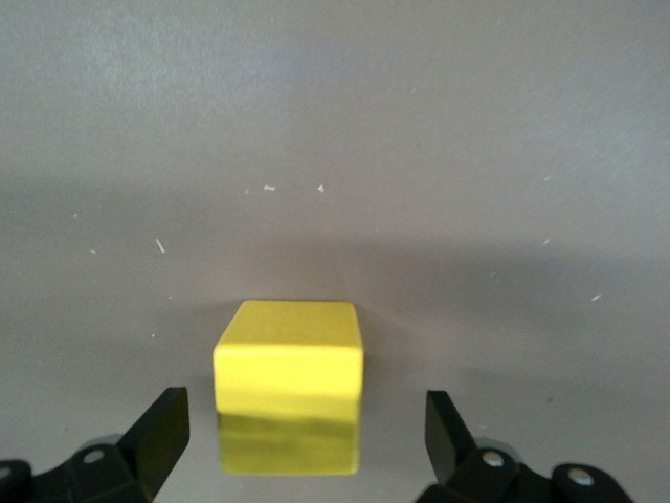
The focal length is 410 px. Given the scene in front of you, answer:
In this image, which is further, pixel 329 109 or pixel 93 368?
pixel 93 368

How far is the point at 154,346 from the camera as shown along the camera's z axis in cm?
18.5

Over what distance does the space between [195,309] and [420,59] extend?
0.142 meters

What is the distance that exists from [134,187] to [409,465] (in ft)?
0.592

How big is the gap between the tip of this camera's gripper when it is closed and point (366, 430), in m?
0.046

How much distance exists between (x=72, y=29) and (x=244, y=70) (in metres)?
0.068

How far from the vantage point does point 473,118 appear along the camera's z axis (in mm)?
163

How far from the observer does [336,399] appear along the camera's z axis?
0.137 m

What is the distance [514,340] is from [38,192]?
217mm

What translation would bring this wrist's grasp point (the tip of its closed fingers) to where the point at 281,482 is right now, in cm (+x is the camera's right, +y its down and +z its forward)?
(-1.7, 5.4, 3.6)

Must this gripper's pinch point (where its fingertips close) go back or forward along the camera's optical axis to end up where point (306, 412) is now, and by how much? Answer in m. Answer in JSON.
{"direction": "back", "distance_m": 0.026}

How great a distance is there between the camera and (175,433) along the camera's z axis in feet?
0.455

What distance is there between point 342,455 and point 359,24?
0.160 m

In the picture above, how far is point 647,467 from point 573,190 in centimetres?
14.3

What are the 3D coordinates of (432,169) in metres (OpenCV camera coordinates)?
(0.039, -0.035, 0.167)

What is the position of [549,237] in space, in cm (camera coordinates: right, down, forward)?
(9.1, -0.7, 17.3)

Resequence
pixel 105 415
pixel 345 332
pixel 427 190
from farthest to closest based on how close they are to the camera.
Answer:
pixel 105 415 → pixel 427 190 → pixel 345 332

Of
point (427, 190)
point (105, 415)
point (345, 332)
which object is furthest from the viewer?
point (105, 415)

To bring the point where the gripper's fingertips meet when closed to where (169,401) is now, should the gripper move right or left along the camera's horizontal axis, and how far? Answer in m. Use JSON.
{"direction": "left", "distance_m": 0.046}

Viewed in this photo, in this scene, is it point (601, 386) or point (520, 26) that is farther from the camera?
point (601, 386)

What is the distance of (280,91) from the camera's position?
0.161 metres

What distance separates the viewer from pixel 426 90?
0.161 m

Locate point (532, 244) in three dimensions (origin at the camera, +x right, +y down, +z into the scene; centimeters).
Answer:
(8.4, -0.4, 17.3)

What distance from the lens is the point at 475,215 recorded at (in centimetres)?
17.1

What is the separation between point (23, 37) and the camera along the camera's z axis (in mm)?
158

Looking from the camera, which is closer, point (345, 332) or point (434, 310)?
point (345, 332)

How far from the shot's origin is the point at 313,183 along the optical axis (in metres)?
0.169
